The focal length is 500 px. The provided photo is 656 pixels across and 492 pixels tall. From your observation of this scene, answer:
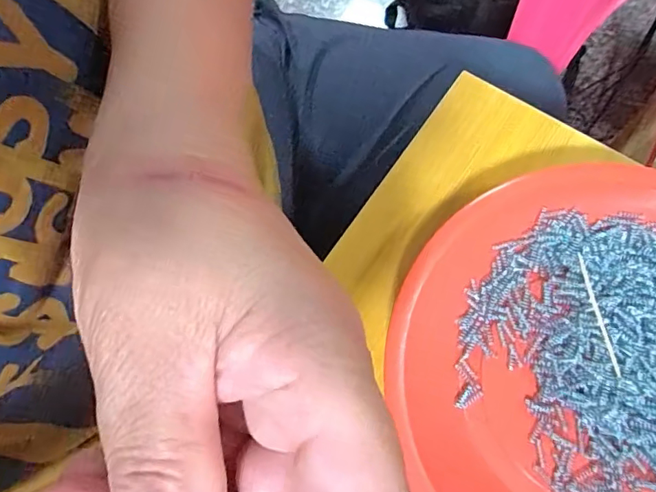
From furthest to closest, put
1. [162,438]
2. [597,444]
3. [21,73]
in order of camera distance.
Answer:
[597,444]
[21,73]
[162,438]

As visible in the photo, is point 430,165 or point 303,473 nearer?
point 303,473

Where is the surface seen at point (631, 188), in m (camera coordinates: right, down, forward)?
(0.143, -0.027, 0.233)

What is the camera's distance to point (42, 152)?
0.524 feet

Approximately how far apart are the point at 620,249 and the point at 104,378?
0.757ft

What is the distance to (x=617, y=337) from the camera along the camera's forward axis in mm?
228

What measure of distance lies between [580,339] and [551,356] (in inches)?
0.62

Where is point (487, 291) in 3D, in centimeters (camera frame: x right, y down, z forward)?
(7.8, 2.2, 24.1)

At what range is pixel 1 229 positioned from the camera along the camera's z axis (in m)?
0.154

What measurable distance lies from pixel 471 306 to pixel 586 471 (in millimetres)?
86

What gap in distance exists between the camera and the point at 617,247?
23.7cm

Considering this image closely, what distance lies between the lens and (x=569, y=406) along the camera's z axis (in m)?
0.224

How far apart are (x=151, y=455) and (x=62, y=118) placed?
11.7cm

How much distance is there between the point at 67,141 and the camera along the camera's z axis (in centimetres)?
16.6

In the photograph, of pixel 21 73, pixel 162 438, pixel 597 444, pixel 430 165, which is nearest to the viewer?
pixel 162 438

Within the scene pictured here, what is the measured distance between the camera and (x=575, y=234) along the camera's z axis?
0.239 m

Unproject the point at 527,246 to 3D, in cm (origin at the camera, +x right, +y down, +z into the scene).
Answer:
(9.7, 0.0, 24.2)

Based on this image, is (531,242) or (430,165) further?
(430,165)

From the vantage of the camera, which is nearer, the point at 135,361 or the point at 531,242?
the point at 135,361

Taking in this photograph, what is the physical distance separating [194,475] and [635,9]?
1125mm

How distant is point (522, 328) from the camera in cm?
23.7

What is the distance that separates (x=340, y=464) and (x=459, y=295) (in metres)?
0.153

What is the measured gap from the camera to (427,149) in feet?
0.888
